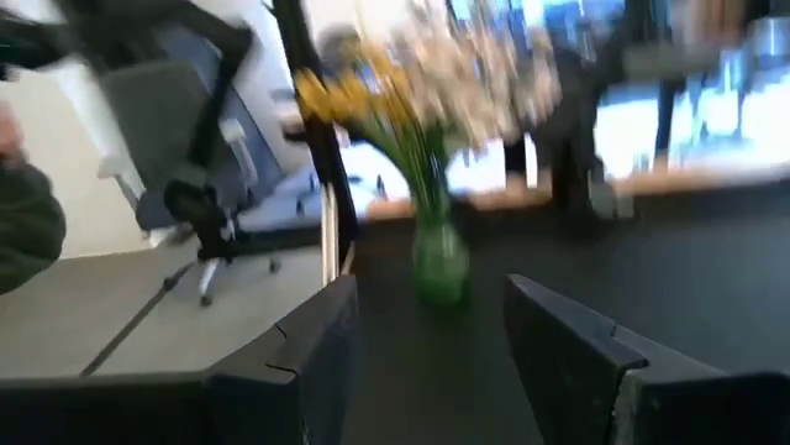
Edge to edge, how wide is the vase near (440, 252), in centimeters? Maybe 6.2 cm.
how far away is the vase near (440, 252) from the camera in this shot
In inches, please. Depth: 18.9 in.
